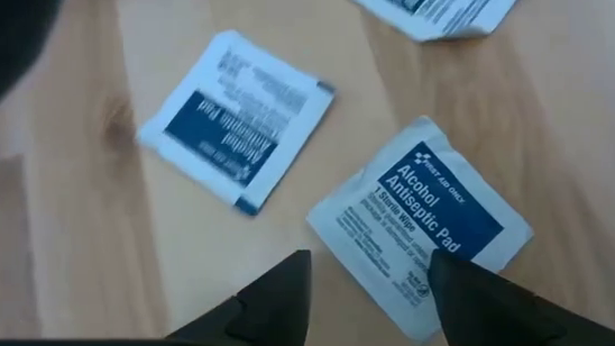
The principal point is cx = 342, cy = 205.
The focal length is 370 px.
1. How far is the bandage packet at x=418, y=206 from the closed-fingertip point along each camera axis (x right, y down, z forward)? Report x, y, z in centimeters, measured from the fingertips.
(1.0, -1.9, -1.3)
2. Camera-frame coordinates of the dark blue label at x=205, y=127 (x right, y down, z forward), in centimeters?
(-3.9, -2.3, 10.5)
